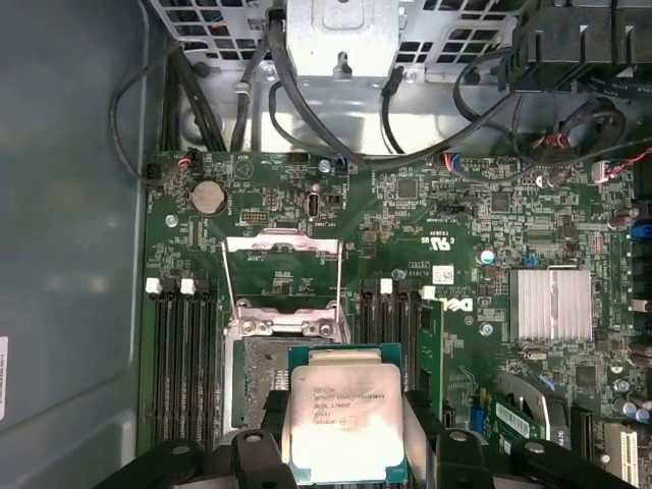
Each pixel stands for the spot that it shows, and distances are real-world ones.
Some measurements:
Now find how far pixel (171, 466) is from pixel (65, 184). About 0.14 metres.
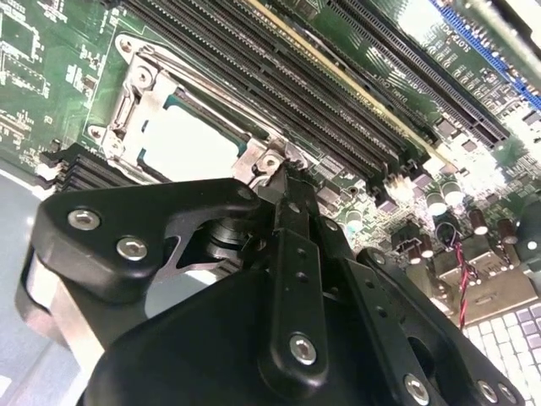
Now find how far pixel (445, 274) is from pixel (436, 360). About 0.11 metres.
